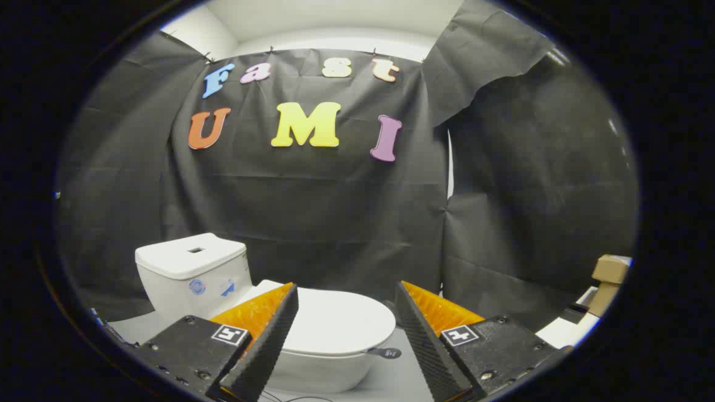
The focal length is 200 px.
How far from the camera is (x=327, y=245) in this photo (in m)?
1.07

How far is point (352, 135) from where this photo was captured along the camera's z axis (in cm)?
108.3

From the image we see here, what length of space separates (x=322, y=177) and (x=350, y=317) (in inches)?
32.25

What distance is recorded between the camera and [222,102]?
94.8 cm

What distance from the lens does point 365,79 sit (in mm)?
1085

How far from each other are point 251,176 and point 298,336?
3.217ft

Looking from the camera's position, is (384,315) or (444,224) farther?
(444,224)

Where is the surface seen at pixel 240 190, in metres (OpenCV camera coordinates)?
(-0.679, -0.076, 1.009)

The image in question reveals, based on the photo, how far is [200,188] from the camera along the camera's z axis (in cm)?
95.7

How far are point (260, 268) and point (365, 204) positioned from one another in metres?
0.78

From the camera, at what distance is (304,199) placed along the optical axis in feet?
3.46

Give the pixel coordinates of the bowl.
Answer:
(321,371)

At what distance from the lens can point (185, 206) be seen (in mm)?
925

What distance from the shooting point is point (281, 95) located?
3.358ft

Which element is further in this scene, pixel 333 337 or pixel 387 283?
pixel 387 283

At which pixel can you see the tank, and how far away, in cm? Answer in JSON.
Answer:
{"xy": [192, 276], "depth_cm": 28.9}

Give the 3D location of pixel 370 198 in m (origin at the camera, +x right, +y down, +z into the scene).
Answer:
(0.070, -0.016, 1.101)

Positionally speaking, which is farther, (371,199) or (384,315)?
(371,199)

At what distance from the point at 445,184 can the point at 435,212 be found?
191 millimetres
